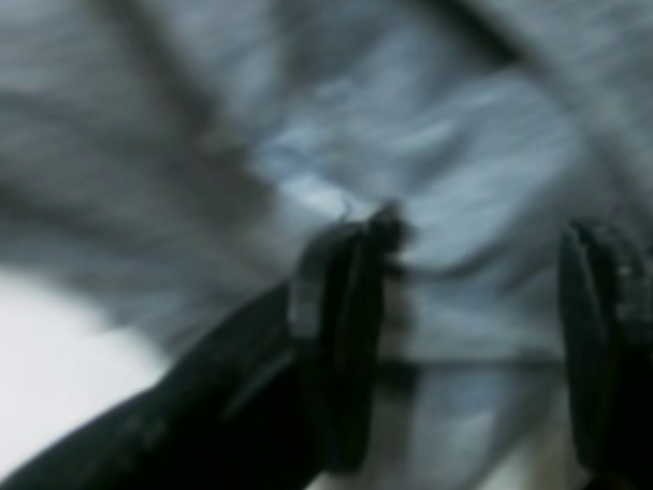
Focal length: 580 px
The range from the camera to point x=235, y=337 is 3.3 in.
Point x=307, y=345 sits 3.2 in from the camera.
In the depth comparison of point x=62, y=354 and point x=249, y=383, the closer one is point x=249, y=383.
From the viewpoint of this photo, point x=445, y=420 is 5.0 in away.
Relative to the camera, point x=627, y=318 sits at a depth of 2.7 in.
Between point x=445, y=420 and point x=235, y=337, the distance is 2.5 in.
